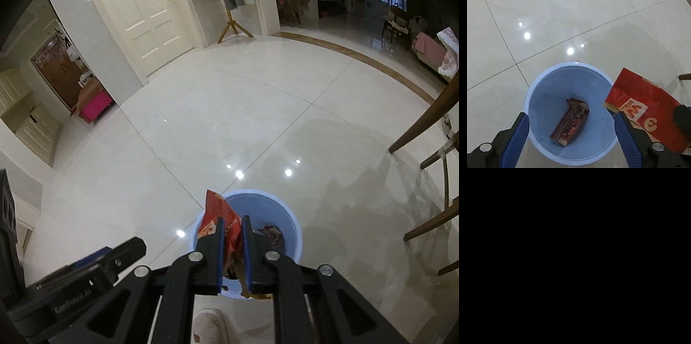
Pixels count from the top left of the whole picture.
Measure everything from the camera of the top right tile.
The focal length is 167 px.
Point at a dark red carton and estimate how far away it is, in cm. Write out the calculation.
Pixel: (570, 122)
Opposite edges: (561, 118), (582, 127)
Size in pixels = √((582 - 561)² + (127 - 118)²) = 23 px
Physical size ≈ 7.6 cm
Distance from the camera = focal length · physical size / size in pixels = 167 · 7.6 / 23 = 55.2 cm
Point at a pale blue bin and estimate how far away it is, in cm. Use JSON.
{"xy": [541, 148], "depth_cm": 30.5}
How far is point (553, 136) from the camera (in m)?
0.494
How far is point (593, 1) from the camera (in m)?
0.858
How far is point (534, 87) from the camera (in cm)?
33.9
